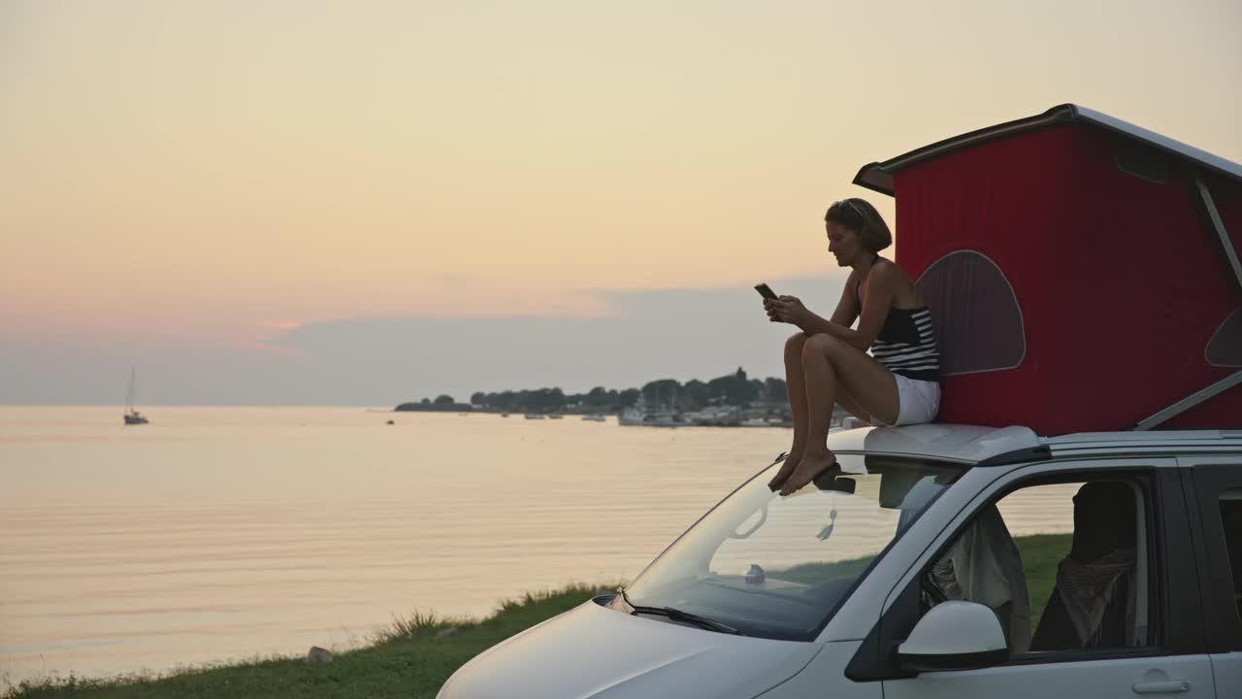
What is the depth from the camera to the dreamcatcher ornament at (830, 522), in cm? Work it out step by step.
Edges: (837, 503), (821, 541)
Actual span across the view ≈ 16.8 cm
Span in pixels = √((837 - 821)² + (541 - 503)²) = 41 px
Focal length ≈ 1130 px
Depth = focal length · actual span / span in pixels = 1130 · 16.8 / 41 = 463.0 cm
